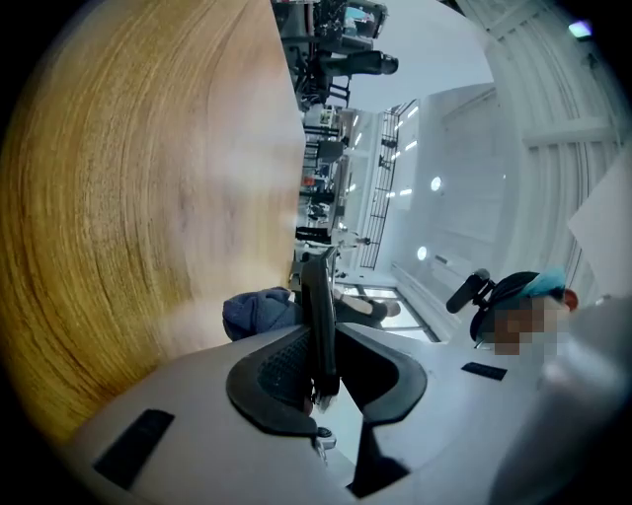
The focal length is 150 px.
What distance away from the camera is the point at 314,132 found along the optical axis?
258.2 centimetres

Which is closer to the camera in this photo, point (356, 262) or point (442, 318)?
point (442, 318)

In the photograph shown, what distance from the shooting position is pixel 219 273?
0.188 meters

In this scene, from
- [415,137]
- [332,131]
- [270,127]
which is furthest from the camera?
[415,137]

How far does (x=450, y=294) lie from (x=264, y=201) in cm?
578.0

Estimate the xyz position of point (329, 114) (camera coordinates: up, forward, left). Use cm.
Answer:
(622.3, 541.2, -41.5)

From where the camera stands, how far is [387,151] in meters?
5.418

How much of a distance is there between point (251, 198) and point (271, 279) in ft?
0.921

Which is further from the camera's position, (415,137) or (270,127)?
(415,137)

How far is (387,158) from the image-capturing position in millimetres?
5509

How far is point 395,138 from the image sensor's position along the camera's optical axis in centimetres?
521.7

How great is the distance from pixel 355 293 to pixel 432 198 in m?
4.915

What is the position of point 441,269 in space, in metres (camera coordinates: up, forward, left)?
(-0.669, 4.381, -4.273)

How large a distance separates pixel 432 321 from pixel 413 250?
307.7cm

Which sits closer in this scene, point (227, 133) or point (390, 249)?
point (227, 133)

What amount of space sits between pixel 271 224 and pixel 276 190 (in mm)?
99

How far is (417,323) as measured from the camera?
4148 mm

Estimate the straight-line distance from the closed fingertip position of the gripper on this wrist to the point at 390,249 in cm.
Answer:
724.1

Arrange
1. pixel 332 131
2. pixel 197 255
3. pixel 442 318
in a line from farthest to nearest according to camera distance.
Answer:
pixel 442 318 > pixel 332 131 > pixel 197 255

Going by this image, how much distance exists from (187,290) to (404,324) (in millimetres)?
5335

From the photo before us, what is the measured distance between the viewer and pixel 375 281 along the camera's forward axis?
6.140 metres

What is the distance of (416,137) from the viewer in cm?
523.8

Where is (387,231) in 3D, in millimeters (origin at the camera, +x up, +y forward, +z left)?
(887, 6401, -3051)

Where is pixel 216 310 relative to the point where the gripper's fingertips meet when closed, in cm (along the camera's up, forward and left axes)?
(-3.3, 7.3, 15.7)

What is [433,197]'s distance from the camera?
4986mm

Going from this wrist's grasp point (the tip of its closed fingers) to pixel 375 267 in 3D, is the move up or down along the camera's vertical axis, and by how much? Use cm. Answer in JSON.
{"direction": "down", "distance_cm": 75.8}

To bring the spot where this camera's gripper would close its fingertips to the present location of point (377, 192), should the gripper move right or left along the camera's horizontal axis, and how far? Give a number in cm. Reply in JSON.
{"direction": "right", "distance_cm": 244.5}
